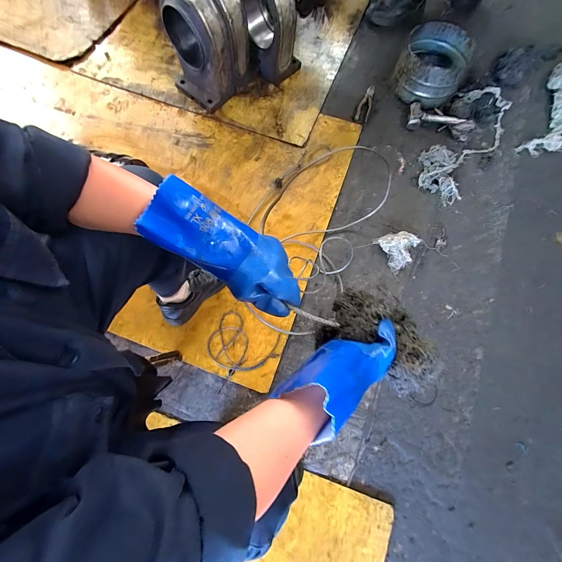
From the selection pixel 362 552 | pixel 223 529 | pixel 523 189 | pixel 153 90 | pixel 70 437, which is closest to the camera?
pixel 223 529

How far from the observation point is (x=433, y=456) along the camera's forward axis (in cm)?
74.7

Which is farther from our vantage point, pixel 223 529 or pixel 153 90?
pixel 153 90

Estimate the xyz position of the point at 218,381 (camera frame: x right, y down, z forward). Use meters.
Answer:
(-0.186, 0.300, 0.795)

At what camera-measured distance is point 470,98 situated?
1.062 m

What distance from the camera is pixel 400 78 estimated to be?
1070 mm

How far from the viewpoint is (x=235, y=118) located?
107.8cm

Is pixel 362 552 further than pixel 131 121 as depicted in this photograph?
No

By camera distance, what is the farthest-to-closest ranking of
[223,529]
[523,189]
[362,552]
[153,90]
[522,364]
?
1. [153,90]
2. [523,189]
3. [522,364]
4. [362,552]
5. [223,529]

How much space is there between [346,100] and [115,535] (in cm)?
136.0

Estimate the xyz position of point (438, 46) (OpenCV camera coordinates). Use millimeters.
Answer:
(636, -947, 1079)

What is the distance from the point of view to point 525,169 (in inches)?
39.69

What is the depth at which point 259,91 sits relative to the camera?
3.694 ft

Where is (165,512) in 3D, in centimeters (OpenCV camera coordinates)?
(-8.6, 17.2, 19.8)

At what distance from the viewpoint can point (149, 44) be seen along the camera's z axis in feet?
3.753

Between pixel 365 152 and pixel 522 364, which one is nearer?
pixel 522 364

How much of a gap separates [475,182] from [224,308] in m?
1.030

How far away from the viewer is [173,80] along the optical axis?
43.66 inches

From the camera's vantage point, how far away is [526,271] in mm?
901

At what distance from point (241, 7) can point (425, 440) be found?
1.462m

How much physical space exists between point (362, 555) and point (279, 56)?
1.620 meters

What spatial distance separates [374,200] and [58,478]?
40.71 inches

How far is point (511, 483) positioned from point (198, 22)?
1.633 m
